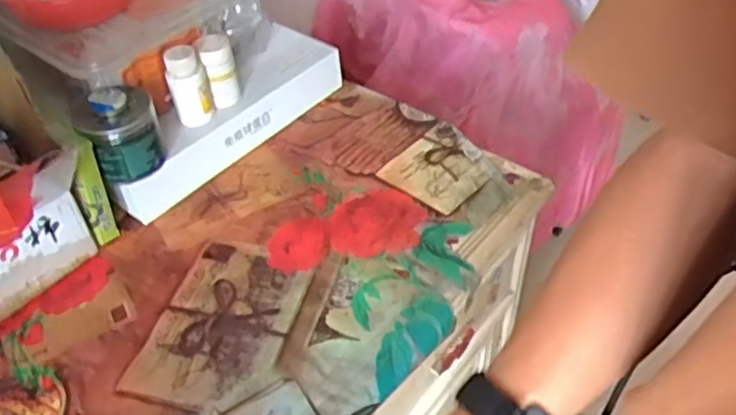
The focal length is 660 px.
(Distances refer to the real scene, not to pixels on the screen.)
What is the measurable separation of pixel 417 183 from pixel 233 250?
0.747 ft

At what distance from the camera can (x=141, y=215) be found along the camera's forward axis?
2.519 ft

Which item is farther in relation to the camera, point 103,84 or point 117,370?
point 103,84

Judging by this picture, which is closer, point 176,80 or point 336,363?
point 336,363

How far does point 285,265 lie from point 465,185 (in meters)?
0.23

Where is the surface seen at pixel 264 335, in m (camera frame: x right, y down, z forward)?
(-0.100, 0.124, 0.643)

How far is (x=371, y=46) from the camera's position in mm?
1336

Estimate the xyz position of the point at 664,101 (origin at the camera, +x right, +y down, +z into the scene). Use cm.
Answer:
(13.5, -4.8, 30.2)

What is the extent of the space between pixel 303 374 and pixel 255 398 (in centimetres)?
4.8

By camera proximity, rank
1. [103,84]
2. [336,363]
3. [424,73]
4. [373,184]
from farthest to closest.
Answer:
[424,73] > [373,184] > [103,84] > [336,363]

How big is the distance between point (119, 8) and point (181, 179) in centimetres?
20.1

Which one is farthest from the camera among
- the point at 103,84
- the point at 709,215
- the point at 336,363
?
the point at 103,84

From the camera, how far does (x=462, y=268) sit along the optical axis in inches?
27.47

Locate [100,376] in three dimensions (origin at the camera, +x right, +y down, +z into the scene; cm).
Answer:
(-24.8, 15.7, 61.7)

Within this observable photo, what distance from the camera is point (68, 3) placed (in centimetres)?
69.0

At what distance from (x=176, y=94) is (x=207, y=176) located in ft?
0.34

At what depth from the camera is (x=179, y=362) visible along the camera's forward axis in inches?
24.74

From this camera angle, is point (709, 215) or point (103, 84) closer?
point (709, 215)

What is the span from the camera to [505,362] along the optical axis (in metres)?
0.38

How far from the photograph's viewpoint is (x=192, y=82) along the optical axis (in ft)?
2.47

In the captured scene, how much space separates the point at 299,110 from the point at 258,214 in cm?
19.5

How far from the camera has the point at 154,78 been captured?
760 millimetres

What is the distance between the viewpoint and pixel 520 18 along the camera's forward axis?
1.23 m
